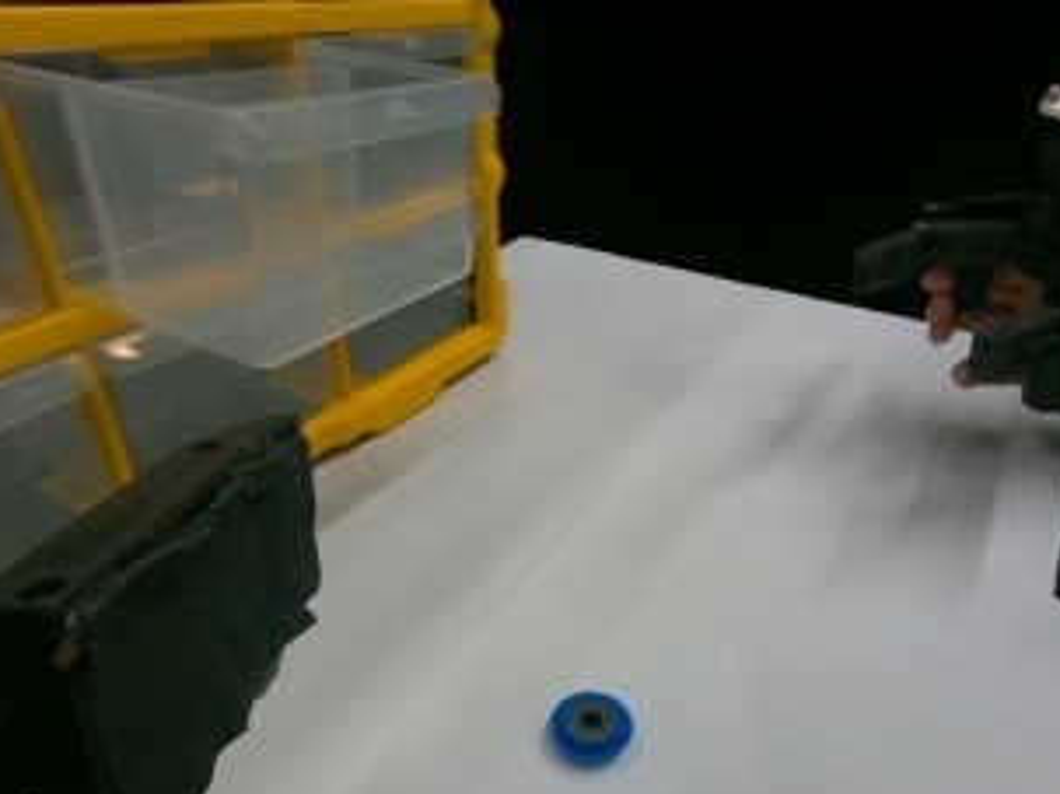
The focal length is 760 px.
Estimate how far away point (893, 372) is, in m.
0.528
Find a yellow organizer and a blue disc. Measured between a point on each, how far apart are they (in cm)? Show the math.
Yellow organizer: pixel (92, 323), depth ~ 27.5 cm
Blue disc: pixel (592, 725), depth ~ 26.7 cm
Gap across the image ~ 23.2 cm
Depth gap = 27.5 - 26.7 = 0.8 cm
Straight-line distance = sqrt(gap across the image**2 + depth gap**2) = sqrt(23.2**2 + 0.8**2) = 23.2 cm
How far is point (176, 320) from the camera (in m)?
0.250
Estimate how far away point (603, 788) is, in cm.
25.1
